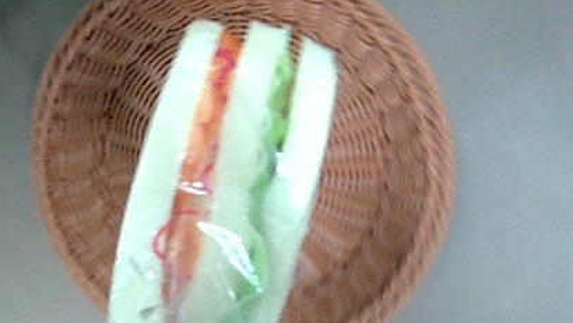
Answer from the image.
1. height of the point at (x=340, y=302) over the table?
It's 3.2 cm up.
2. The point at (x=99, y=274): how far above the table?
Its height is 4.1 cm.
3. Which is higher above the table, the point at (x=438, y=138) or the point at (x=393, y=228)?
The point at (x=438, y=138) is higher.
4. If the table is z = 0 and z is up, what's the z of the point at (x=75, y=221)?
It's 3.6 cm up.
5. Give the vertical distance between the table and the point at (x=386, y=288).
Its height is 5.0 cm.
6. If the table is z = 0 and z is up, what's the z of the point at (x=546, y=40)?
Its height is 0.0 cm.
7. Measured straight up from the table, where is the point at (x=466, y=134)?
It's 0.0 cm up.
